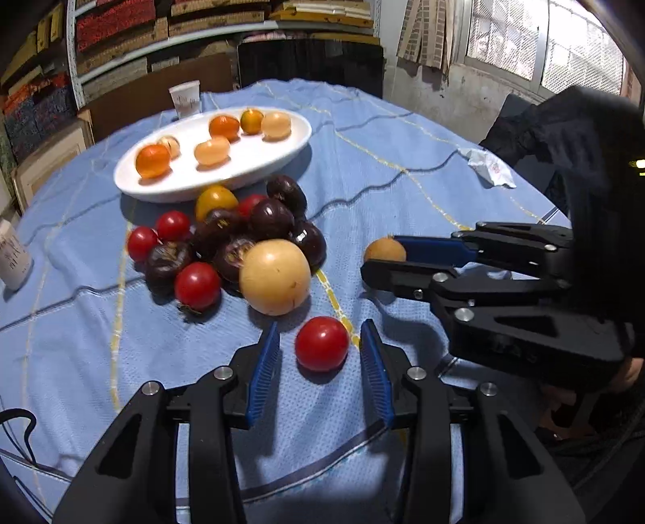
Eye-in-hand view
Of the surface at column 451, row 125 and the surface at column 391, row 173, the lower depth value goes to the surface at column 391, row 173.
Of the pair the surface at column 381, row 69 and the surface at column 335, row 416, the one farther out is the surface at column 381, row 69.
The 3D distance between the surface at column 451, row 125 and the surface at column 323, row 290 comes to 162.5 centimetres.
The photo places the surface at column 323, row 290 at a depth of 16.2 centimetres.
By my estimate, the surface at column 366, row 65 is 138.5 centimetres from the camera.
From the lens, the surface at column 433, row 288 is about 10.4 centimetres away.
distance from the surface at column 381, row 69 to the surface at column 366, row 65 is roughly 15.1 centimetres
